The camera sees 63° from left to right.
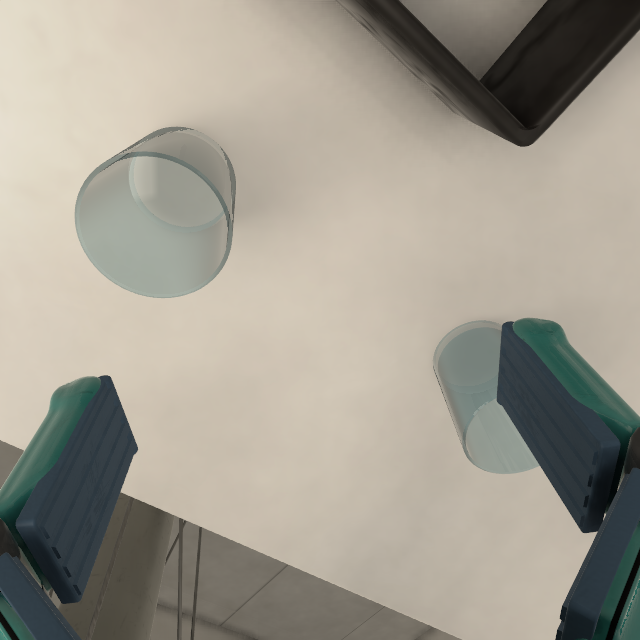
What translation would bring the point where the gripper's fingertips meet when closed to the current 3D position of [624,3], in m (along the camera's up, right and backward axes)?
(0.158, 0.137, -0.098)

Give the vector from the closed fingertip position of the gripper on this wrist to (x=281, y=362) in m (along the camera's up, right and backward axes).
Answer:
(-0.017, -0.029, -0.280)

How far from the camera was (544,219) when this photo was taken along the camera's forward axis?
1.221 ft

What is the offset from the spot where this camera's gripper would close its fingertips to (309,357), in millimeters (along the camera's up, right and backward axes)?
(-13, -6, -280)

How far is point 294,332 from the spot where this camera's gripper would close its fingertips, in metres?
0.268

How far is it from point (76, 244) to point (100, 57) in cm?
12.0

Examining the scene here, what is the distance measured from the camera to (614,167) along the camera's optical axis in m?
0.357

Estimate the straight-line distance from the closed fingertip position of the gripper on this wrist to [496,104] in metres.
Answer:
0.172

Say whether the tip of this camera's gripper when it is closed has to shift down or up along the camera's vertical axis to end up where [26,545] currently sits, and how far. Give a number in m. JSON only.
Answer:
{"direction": "down", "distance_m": 0.026}

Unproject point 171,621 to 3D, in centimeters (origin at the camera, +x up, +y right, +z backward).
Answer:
(-104.9, -51.7, -182.5)

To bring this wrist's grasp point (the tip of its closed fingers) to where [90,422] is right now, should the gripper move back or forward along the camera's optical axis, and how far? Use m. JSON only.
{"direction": "back", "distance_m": 0.020}

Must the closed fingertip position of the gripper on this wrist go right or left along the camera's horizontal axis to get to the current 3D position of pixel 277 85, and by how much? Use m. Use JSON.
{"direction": "left", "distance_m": 0.024}

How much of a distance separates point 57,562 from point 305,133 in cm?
28.8

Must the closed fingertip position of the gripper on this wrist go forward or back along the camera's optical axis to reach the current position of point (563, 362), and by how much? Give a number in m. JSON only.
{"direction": "back", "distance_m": 0.024}

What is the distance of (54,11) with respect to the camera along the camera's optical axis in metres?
0.290

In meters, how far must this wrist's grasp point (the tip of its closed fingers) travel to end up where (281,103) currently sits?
0.240

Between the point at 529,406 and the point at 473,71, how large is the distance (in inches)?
10.55

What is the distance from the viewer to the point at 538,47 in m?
0.281

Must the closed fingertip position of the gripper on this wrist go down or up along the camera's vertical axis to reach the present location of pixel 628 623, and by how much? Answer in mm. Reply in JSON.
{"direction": "down", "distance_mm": 24}

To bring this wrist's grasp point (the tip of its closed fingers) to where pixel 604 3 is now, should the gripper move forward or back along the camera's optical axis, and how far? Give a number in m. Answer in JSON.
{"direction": "forward", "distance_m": 0.113}
